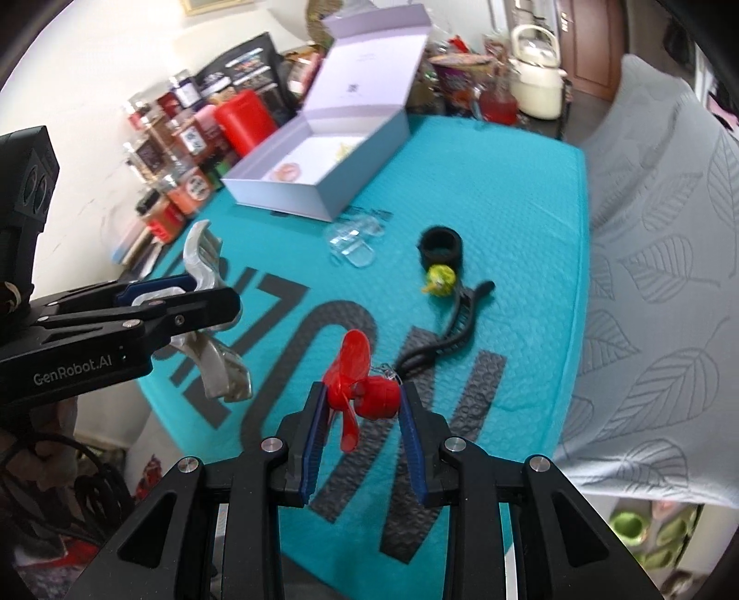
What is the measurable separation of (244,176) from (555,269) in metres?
0.476

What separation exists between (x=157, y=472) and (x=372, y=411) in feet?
2.761

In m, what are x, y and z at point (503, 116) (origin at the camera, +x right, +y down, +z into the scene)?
(0.231, -0.326, 0.341)

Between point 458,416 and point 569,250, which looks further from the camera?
point 569,250

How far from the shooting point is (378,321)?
25.2 centimetres

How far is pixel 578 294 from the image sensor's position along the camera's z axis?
201 mm

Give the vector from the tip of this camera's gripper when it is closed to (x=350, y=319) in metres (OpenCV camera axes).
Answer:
(-0.013, -0.032, 0.131)

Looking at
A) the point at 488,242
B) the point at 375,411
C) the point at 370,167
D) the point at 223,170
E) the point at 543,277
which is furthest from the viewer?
the point at 223,170

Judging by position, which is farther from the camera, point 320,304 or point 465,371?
point 320,304

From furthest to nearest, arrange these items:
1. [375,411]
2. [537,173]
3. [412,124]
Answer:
1. [412,124]
2. [537,173]
3. [375,411]

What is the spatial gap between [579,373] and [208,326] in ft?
1.304

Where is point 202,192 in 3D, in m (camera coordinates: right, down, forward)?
(-0.312, -0.238, 0.450)

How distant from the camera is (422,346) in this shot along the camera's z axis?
219mm

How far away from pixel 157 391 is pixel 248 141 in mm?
497

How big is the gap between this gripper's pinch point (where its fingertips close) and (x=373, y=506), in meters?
0.108

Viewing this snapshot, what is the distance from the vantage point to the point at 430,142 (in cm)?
37.1

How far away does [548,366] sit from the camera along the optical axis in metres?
0.186

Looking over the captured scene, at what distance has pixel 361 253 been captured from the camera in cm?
29.6

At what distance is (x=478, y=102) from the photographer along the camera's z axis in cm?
32.1

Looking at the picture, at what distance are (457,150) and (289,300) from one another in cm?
31.2

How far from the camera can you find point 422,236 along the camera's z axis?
0.829 feet

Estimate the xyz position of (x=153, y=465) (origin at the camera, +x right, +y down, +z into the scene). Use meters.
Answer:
(-0.604, 0.433, 0.568)

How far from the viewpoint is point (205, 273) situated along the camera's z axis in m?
0.139

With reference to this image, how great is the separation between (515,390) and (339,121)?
0.505 metres

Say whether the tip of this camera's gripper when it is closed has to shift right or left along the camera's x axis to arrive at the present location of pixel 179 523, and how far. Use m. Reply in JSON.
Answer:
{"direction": "left", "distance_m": 0.041}

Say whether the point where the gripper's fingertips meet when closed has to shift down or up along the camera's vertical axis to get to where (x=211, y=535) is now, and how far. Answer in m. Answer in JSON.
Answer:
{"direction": "down", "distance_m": 0.020}

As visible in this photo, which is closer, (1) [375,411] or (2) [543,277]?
(1) [375,411]
